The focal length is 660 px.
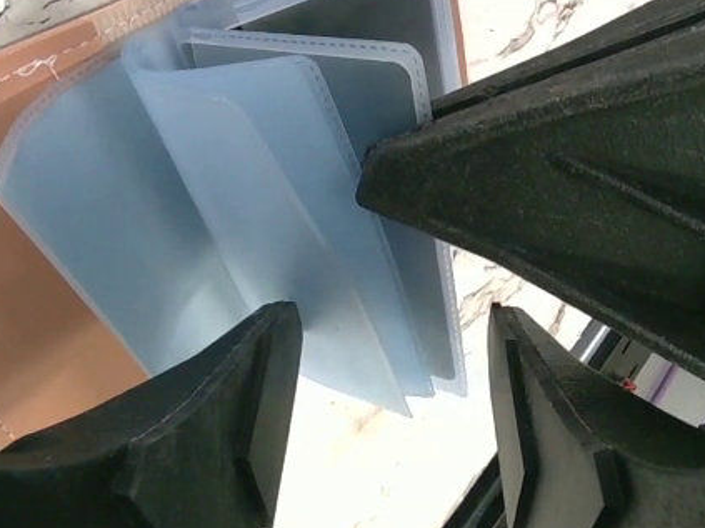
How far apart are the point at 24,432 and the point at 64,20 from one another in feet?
0.305

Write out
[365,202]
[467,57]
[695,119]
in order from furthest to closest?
1. [467,57]
2. [365,202]
3. [695,119]

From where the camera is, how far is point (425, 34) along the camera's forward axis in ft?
0.527

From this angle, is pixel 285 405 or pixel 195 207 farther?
pixel 195 207

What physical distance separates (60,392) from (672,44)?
0.490ft

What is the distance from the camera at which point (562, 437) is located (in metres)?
0.074

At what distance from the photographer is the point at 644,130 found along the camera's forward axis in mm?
95

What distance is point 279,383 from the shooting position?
12.6 centimetres

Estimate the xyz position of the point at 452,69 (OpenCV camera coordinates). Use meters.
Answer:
(0.027, -0.052, 0.170)

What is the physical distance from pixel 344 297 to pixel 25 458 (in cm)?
8.1

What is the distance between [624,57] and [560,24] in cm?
16.5

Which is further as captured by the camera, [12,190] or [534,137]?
[12,190]

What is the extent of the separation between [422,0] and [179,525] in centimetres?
12.8

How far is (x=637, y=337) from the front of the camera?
11.2 centimetres

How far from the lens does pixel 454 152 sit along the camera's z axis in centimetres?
10.9

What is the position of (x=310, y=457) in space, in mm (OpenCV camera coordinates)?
(-14, 69, 240)

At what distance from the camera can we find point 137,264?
0.156 meters

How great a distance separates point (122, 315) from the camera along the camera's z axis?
156 millimetres

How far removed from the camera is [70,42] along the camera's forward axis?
0.132m

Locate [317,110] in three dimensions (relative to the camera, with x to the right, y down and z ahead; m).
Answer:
(-0.006, -0.027, 0.114)

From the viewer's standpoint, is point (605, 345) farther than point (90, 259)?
Yes

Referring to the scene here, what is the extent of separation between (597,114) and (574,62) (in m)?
0.016

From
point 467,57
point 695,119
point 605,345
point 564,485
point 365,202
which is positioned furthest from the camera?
point 605,345
